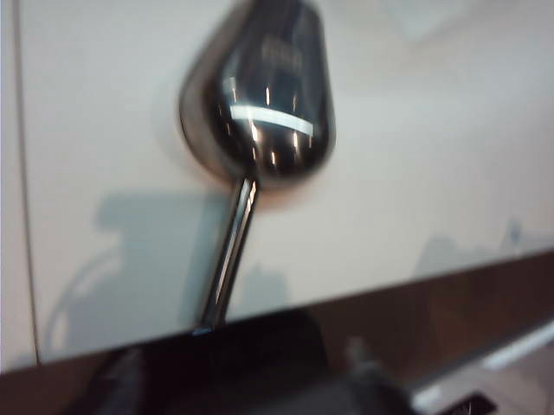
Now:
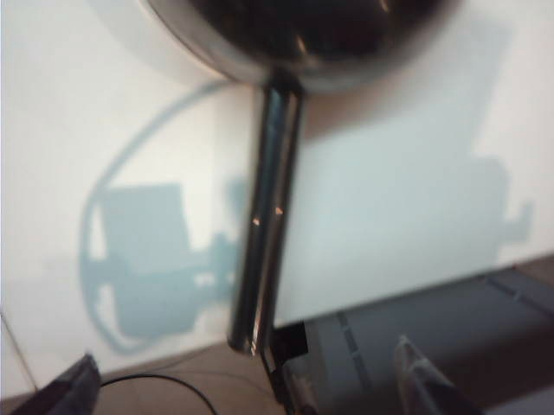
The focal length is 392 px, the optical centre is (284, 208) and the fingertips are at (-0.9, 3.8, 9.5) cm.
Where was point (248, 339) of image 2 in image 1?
[211, 314]
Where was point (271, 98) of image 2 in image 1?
[243, 186]
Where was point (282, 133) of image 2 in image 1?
[247, 203]
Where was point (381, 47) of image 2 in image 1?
[297, 169]
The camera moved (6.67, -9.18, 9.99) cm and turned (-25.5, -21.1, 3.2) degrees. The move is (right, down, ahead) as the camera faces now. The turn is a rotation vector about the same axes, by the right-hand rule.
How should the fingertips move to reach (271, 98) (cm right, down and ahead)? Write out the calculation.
In image 1: (243, 186)
Lens distortion: small
Without the rotation = (243, 186) rotated by (25.5, 21.1, -3.2) degrees = (390, -15)
Parallax in x = 390 - 271 = 119 px
Pixels from centre = 390 - 284 = 106 px
Depth = (focal length * move right - pixels from centre * move ahead) / parallax = (392 * 6.67 - 106 * 9.99) / 119 = (2614.64 - 1058.94) / 119 = 1555.7 / 119 = 13.1 cm
Right of the camera = (x - centre x) * depth / focal length = (271 - 284) * 13.1 / 392 = -0.4 cm
Down from the camera = (y - centre y) * depth / focal length = (98 - 208) * 13.1 / 392 = -3.7 cm
Offset = (right, down, depth) - fingertips = (-0.4, -3.7, 13.1) - (-0.9, 3.8, 9.5) = (0.5, -7.5, 3.6) cm
Is that point where the fingertips would close? no
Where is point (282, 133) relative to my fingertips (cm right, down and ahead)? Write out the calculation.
In image 1: (247, 203)
Lens distortion: small
Without the rotation = (247, 203) rotated by (25.5, 21.1, -3.2) degrees = (395, 7)
Parallax in y = 7 - 133 = -126 px
Pixels from centre = 7 - 208 = -201 px
Depth = (focal length * move down - pixels from centre * move ahead) / parallax = (392 * (-9.18) - (-201) * 9.99) / (-126) = (-3598.56 - (-2007.99)) / (-126) = -1590.57 / (-126) = 12.6 cm
Right of the camera = (x - centre x) * depth / focal length = (282 - 284) * 12.6 / 392 = -0.1 cm
Down from the camera = (y - centre y) * depth / focal length = (133 - 208) * 12.6 / 392 = -2.4 cm
Offset = (right, down, depth) - fingertips = (-0.1, -2.4, 12.6) - (-0.9, 3.8, 9.5) = (0.8, -6.2, 3.1) cm
Is that point where the fingertips would close? no
